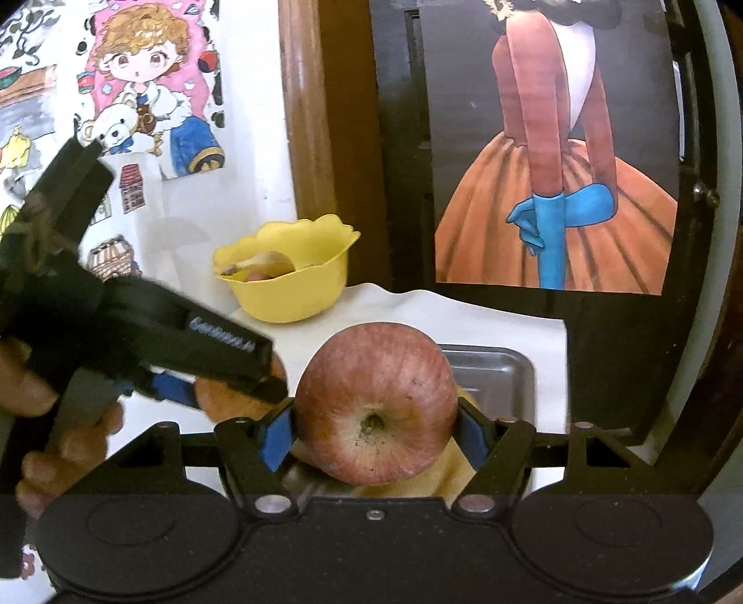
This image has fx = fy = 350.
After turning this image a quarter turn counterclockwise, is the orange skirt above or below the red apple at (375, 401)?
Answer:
Above.
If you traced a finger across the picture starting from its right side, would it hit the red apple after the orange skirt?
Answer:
Yes.
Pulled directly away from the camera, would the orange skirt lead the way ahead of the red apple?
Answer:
Yes.
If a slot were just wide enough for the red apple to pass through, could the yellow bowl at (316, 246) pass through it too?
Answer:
No.
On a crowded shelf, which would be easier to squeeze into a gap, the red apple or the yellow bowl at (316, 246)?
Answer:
The red apple.
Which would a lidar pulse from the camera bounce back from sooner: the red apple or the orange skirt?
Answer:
The red apple.
